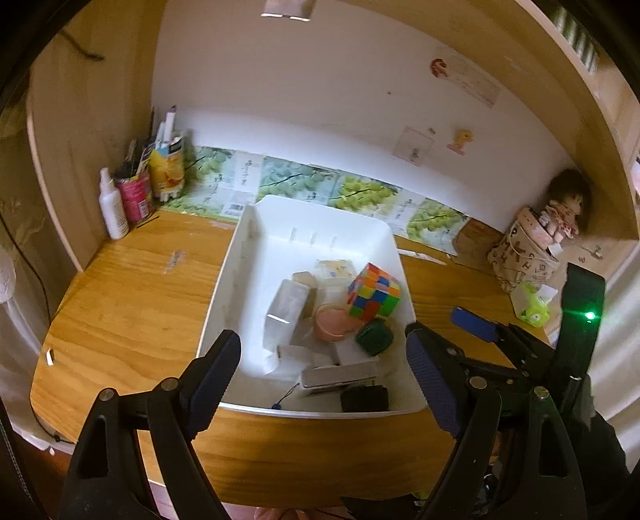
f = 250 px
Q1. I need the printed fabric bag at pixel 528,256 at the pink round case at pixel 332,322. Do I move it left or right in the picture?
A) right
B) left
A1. B) left

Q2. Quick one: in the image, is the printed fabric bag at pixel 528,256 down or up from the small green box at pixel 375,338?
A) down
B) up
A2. B) up

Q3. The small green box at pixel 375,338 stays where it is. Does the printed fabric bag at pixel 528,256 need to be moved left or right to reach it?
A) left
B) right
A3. A) left

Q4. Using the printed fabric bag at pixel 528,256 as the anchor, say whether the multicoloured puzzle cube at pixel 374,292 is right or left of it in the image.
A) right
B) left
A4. B) left

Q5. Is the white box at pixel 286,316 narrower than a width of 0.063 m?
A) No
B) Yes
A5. B) Yes

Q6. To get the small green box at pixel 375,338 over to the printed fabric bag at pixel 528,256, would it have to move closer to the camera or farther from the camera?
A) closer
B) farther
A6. B) farther

